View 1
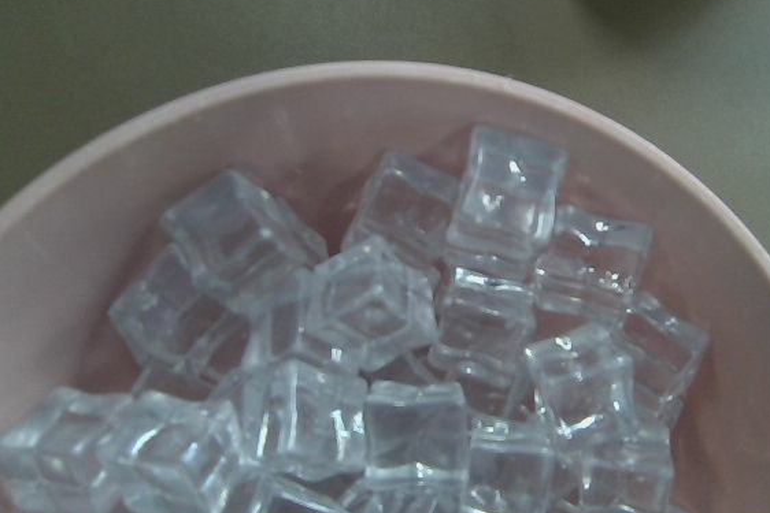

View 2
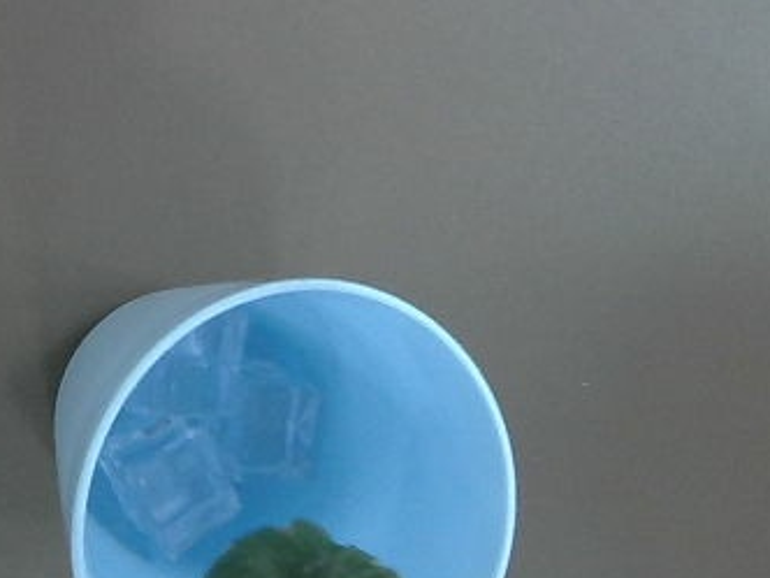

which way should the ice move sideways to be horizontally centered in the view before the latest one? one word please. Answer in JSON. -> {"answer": "left"}
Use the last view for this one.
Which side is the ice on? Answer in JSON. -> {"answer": "left"}
